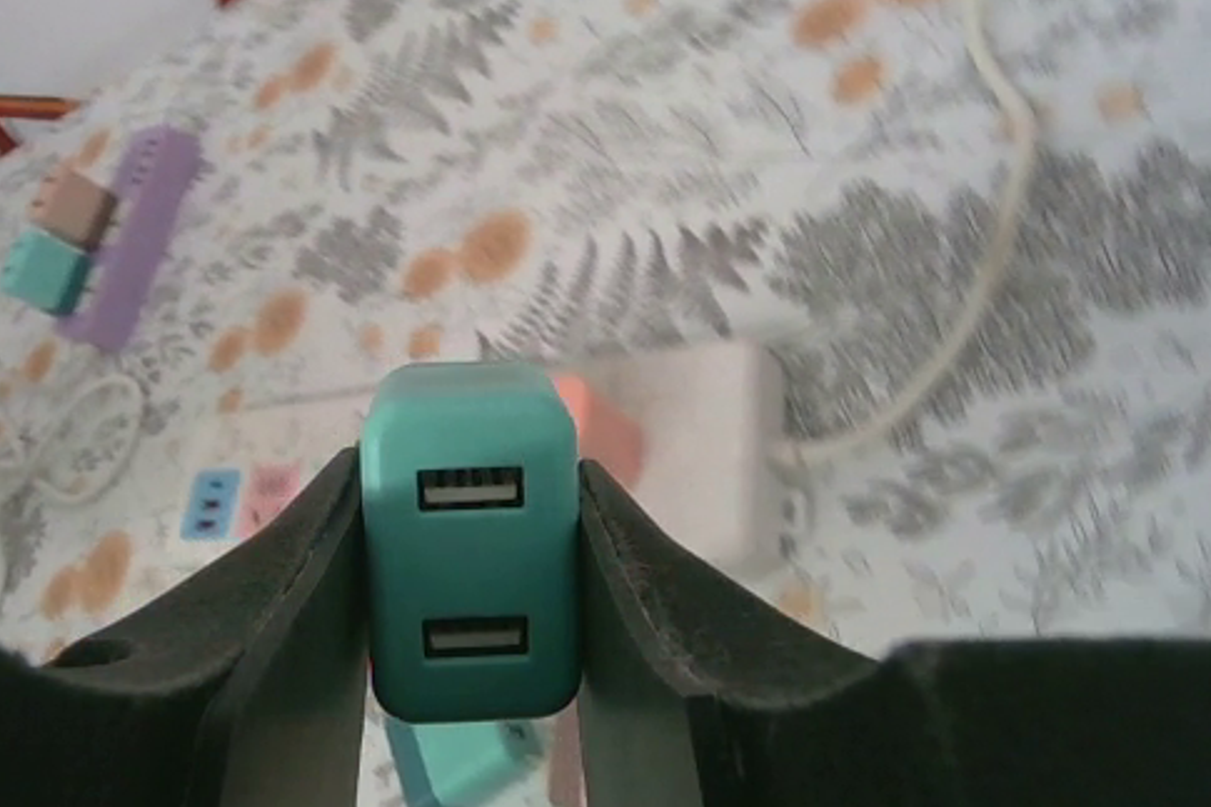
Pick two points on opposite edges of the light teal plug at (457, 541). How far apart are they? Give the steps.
Physical size ~ 2.4 cm
Endpoints: (369, 546), (576, 536)
Size in pixels = sqrt((576 - 369)**2 + (546 - 536)**2) = 207 px
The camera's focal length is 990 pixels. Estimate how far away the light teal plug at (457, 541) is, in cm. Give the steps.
Depth = focal length * physical size / size in pixels = 990 * 2.4 / 207 = 11.5 cm
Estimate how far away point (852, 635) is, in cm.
30.3
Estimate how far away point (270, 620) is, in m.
0.084
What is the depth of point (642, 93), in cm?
45.4
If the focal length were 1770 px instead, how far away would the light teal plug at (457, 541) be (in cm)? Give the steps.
Depth = focal length * physical size / size in pixels = 1770 * 2.4 / 207 = 20.5 cm
